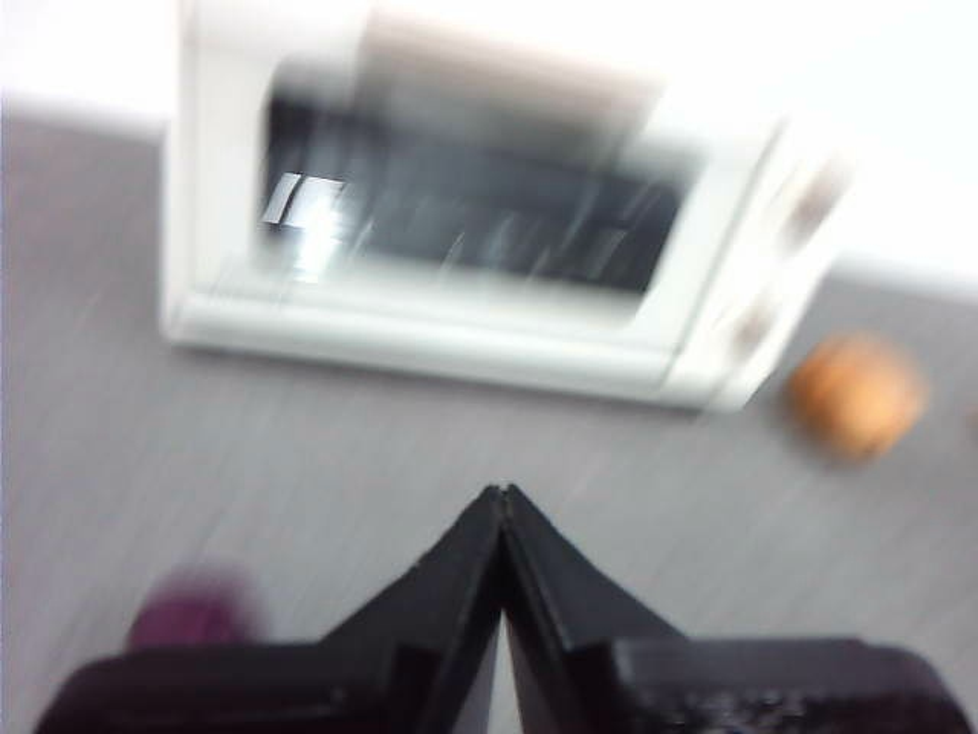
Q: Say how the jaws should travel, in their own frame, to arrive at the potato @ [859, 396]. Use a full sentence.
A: The gripper should go 23.2cm to the right, 10.5cm down and 31.3cm forward.
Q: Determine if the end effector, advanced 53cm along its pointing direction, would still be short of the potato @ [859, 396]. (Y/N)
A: N.
